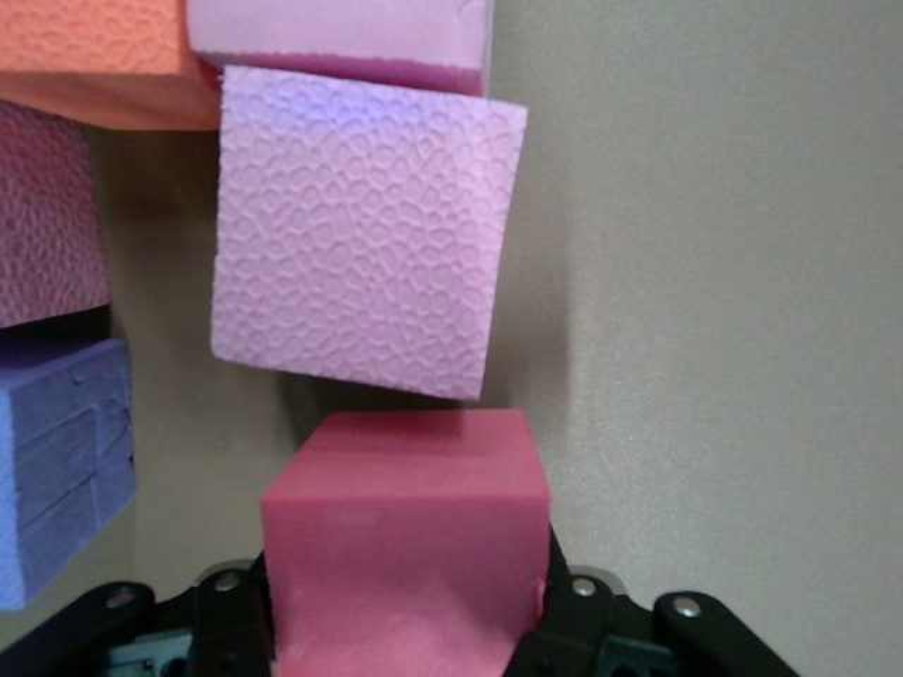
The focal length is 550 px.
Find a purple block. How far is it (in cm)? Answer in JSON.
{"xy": [57, 466], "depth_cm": 15.0}
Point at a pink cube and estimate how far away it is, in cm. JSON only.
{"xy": [360, 233], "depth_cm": 11.0}
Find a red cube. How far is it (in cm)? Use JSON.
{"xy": [402, 550], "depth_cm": 11.1}
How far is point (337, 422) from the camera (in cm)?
15.9
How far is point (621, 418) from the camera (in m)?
0.178
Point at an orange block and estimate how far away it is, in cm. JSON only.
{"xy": [93, 64], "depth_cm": 10.9}
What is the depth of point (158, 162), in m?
0.172
